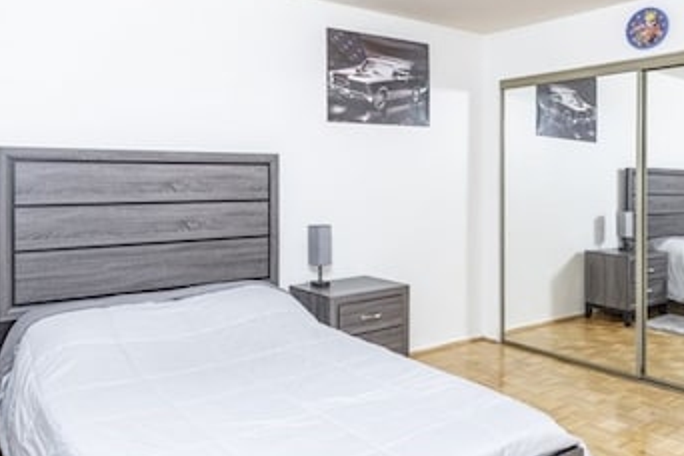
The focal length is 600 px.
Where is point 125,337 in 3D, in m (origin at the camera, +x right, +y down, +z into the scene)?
(-0.95, 0.48, 2.64)

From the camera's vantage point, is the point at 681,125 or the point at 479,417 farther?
the point at 681,125

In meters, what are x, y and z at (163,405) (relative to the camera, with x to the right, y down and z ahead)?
(-0.63, 0.62, 2.12)

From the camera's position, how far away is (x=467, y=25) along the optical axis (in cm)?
458

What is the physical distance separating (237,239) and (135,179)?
0.68m

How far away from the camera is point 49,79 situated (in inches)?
118

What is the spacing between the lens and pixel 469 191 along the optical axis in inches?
194

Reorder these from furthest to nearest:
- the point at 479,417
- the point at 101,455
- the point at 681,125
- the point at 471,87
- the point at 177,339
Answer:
the point at 471,87
the point at 681,125
the point at 177,339
the point at 479,417
the point at 101,455

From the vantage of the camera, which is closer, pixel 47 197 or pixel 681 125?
pixel 47 197

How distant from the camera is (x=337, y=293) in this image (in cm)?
365

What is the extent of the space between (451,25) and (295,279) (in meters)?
2.31

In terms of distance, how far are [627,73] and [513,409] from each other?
9.22ft

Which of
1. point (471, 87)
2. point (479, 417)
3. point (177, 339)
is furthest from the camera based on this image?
point (471, 87)

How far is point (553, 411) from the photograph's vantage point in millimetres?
3584

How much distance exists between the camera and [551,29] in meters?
4.43

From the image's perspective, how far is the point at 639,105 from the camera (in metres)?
3.93

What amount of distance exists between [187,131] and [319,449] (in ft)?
7.20

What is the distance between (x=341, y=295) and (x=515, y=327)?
1982mm

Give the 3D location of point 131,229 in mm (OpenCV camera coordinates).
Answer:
(-1115, 3, 3158)

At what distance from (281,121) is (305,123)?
0.62ft

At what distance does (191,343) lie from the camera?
2.74 meters

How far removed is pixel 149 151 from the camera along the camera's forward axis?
3.26m
